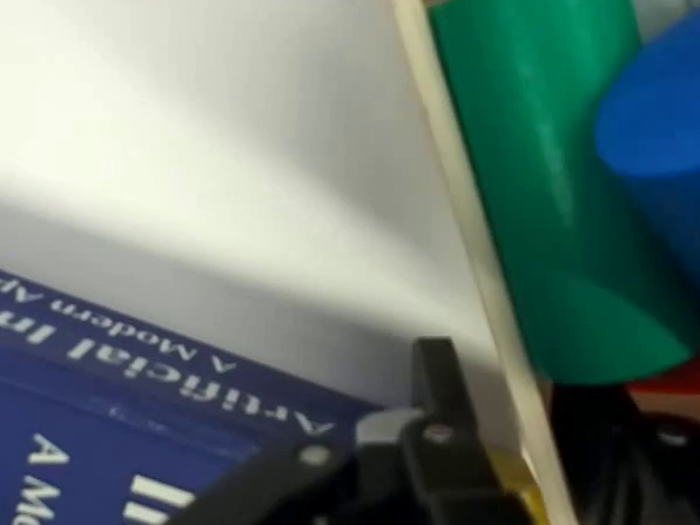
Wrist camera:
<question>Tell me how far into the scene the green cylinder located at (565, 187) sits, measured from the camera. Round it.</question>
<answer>around 12 centimetres</answer>
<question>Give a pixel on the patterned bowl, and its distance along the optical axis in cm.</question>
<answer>not in this picture</answer>
